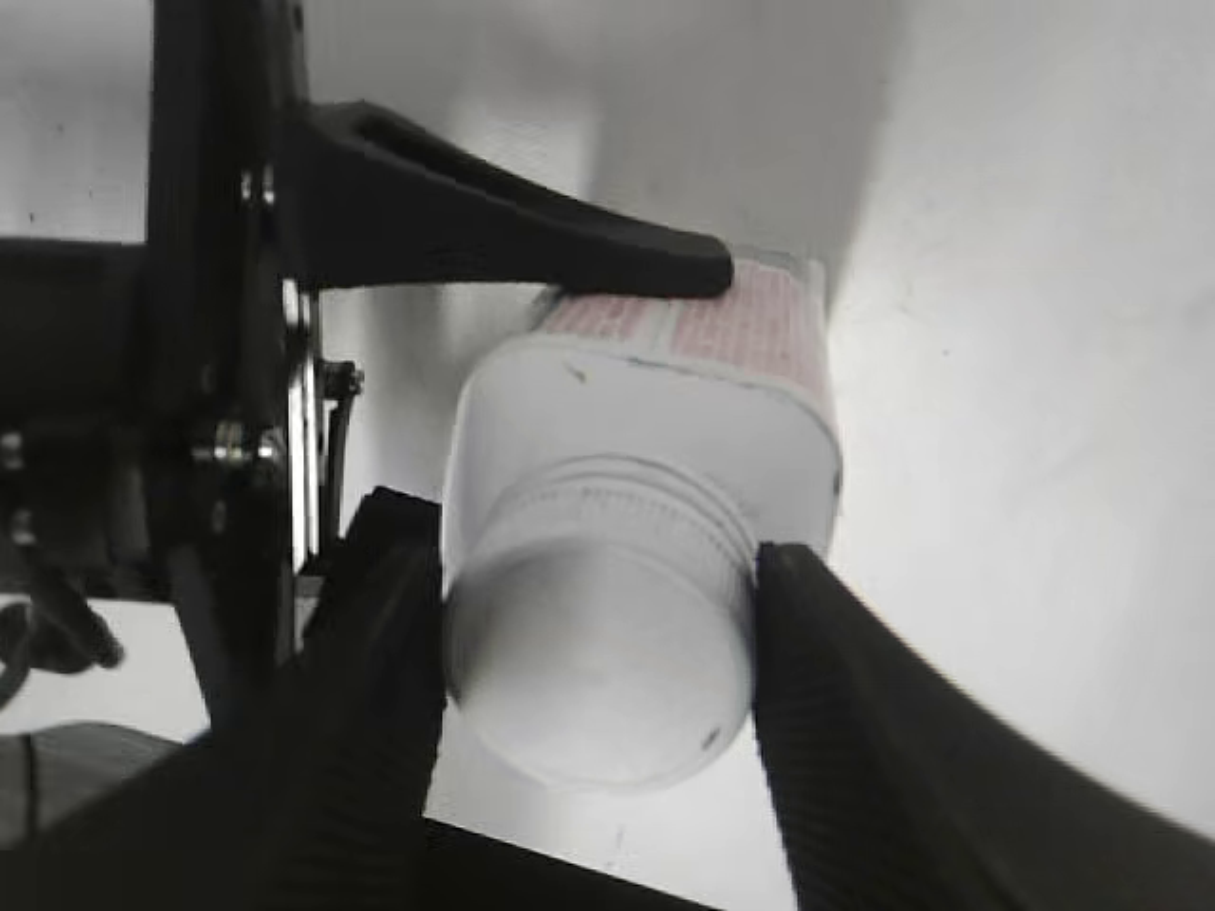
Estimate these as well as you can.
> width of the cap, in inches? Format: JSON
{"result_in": 1.4}
